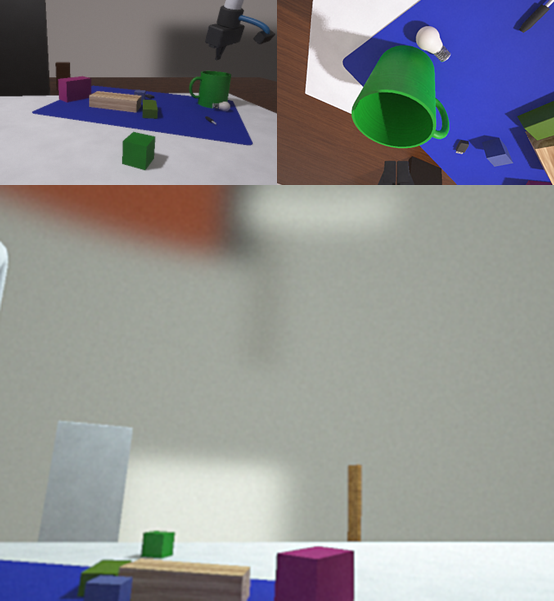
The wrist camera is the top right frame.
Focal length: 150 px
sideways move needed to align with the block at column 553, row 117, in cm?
right: 22.0

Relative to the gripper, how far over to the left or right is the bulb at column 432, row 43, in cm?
right: 4.2

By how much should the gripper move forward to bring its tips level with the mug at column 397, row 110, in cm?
11.5

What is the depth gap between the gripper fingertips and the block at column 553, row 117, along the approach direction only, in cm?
9.5

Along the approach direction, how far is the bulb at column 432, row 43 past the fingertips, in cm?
9.5

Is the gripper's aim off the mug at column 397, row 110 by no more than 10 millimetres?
no

